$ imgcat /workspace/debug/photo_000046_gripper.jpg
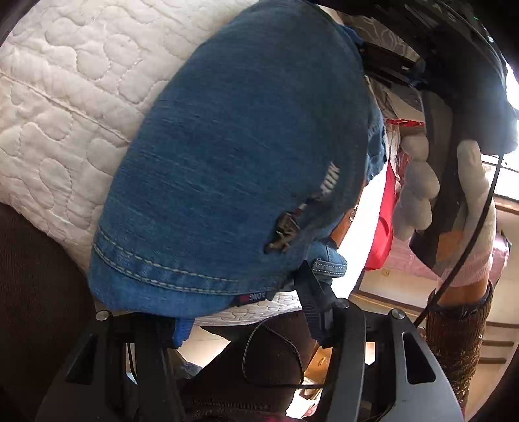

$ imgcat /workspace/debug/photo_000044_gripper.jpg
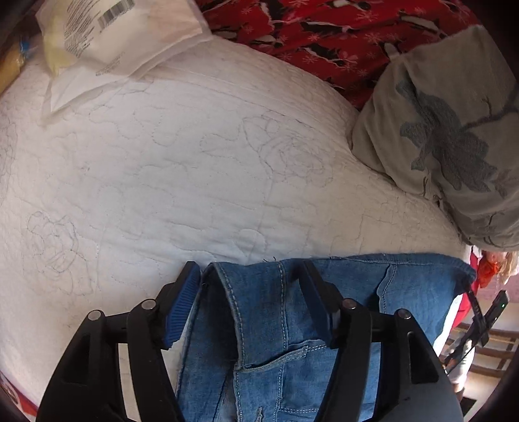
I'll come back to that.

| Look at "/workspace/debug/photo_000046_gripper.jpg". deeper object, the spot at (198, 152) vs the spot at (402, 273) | The spot at (402, 273) |
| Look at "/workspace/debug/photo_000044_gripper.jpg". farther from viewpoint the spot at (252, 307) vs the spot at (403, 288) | The spot at (403, 288) |
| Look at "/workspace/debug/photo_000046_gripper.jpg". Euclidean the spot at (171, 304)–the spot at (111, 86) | 0.10 m |
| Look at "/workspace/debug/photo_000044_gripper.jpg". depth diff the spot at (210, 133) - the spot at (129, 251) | 0.02 m |
